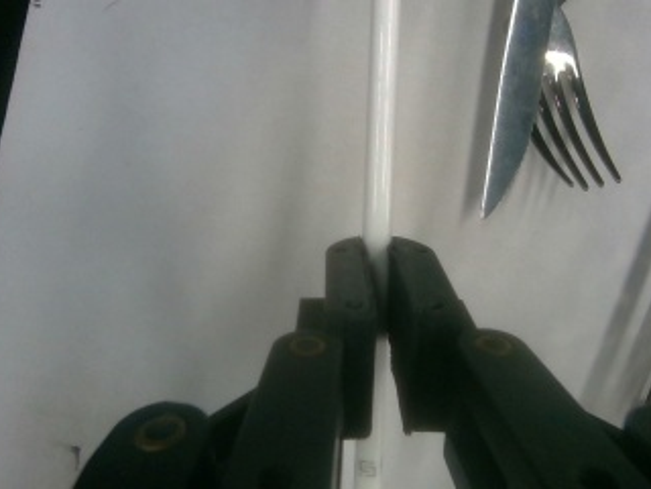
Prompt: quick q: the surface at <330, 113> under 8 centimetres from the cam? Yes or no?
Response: No.

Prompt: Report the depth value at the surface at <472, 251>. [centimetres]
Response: 15.6 centimetres.

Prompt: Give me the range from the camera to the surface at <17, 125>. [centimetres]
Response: 14.2 centimetres.

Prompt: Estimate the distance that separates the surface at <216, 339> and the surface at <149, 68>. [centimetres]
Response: 9.2 centimetres.

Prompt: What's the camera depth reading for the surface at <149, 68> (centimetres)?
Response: 14.1 centimetres.

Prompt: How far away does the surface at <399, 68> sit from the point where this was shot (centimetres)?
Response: 14.6 centimetres.

